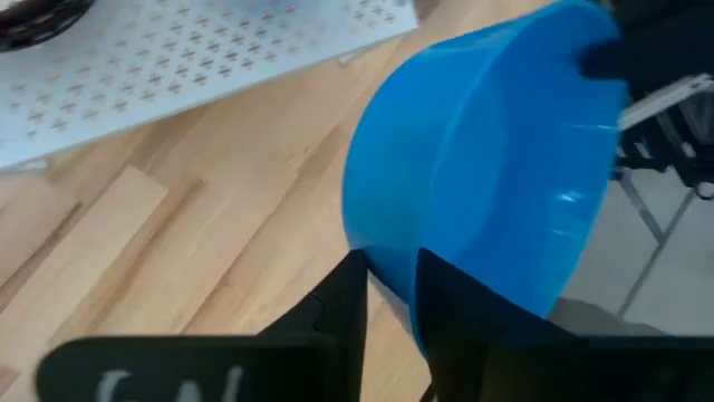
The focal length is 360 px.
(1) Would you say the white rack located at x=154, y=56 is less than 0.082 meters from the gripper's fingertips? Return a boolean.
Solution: false
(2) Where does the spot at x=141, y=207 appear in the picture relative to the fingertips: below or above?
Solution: above
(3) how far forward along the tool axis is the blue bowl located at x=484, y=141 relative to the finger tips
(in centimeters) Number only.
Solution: 5.4
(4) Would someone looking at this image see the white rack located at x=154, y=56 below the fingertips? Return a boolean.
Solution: false
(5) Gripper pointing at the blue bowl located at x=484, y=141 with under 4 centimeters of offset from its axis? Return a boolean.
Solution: false
